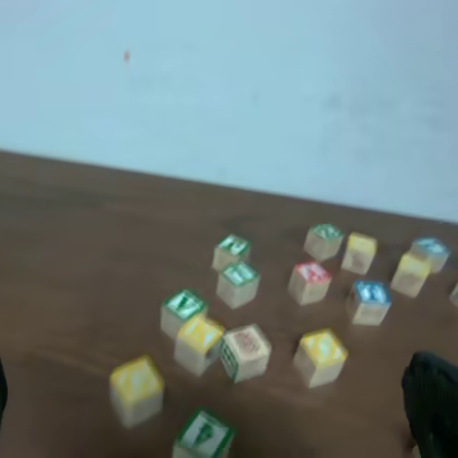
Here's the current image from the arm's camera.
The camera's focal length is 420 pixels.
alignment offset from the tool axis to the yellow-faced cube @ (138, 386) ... 5cm left, 16cm down.
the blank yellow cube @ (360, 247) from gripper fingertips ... 42cm.
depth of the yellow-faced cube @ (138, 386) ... 30cm.
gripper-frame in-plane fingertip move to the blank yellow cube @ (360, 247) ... 18cm right, 15cm down.
